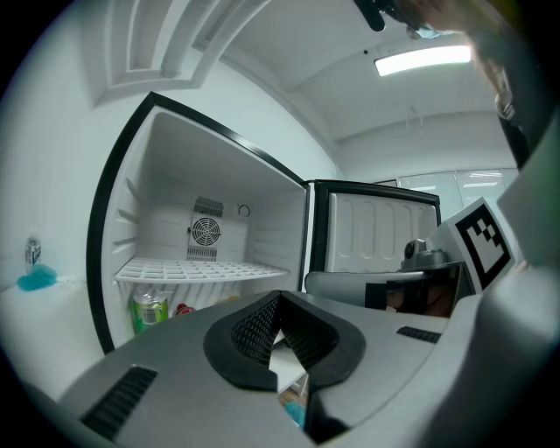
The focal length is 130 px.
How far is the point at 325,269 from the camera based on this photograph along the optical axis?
11.96 inches

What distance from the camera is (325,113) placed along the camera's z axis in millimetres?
1780

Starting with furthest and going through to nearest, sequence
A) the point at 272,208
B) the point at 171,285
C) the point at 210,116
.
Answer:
the point at 210,116, the point at 272,208, the point at 171,285

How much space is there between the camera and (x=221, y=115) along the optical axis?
2.245 ft

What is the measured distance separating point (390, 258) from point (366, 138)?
2985 mm

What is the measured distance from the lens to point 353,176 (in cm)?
232.6

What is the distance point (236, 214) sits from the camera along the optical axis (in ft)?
1.42

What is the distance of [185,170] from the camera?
26.4cm

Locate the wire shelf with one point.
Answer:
[201,269]

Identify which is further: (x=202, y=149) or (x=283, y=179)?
(x=283, y=179)

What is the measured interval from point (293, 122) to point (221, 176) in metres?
1.49

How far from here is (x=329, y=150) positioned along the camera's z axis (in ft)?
6.75

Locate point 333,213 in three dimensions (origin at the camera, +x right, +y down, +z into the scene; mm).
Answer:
(136, -28, 317)

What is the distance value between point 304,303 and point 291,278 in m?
0.28

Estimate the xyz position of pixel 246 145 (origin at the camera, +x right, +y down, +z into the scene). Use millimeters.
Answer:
(-61, -147, 218)

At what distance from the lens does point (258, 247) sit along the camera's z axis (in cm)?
44.4

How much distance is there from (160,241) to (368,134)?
3.35 m

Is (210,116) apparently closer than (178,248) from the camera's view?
No
